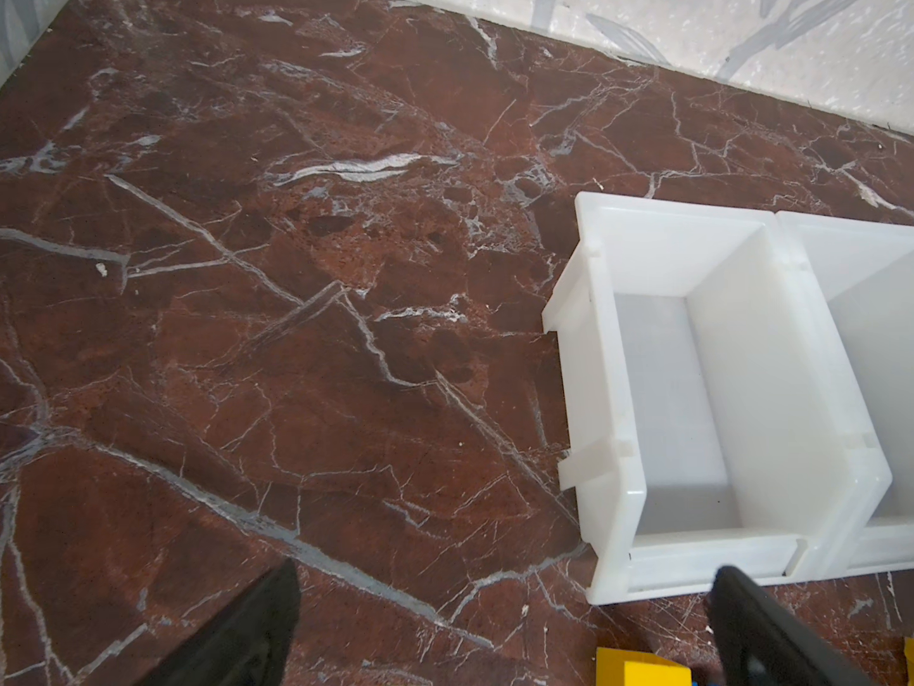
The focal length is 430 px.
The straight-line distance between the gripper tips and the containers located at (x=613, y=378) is 4.1 in.
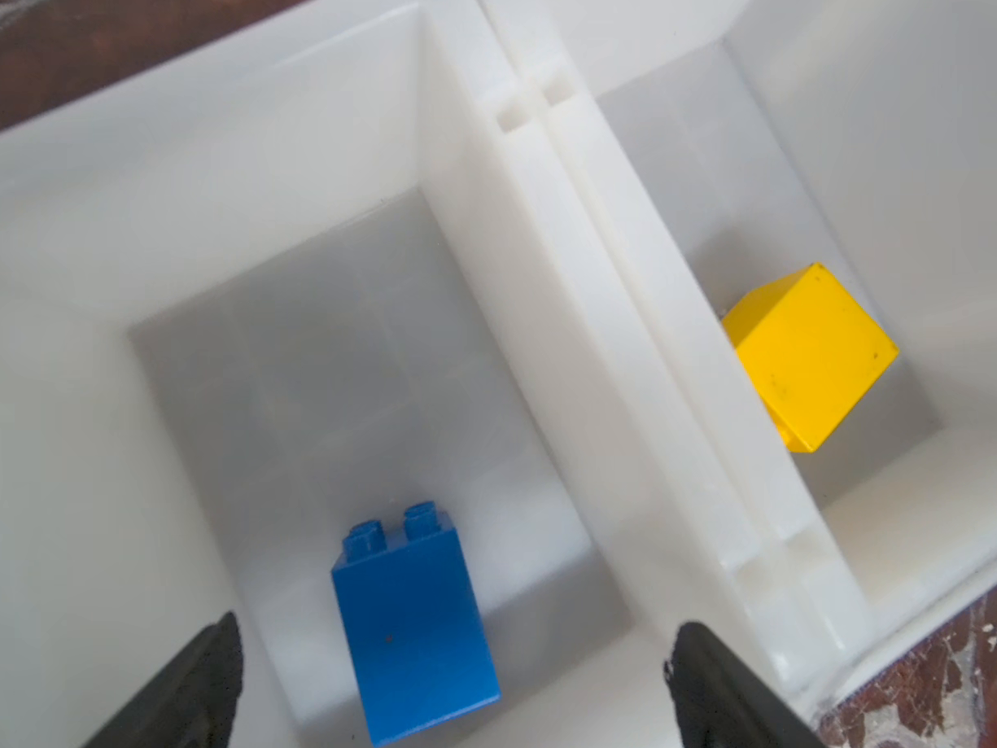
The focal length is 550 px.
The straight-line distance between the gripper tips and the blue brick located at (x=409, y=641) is 1.5 in.
